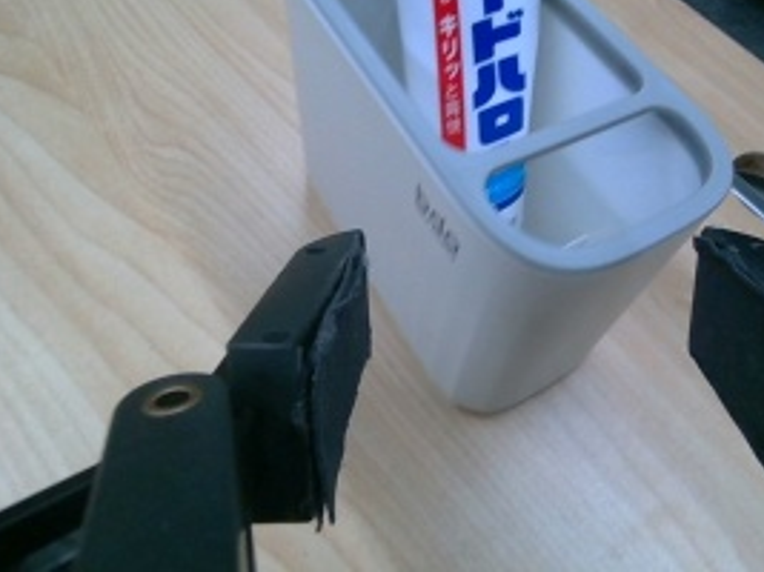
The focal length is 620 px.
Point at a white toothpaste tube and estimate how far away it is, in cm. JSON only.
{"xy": [467, 4], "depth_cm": 17.4}
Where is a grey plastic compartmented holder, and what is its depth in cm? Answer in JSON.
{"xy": [447, 241], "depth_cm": 15.9}
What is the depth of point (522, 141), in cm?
15.6
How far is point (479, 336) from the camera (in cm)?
17.7
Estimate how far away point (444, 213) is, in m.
0.152
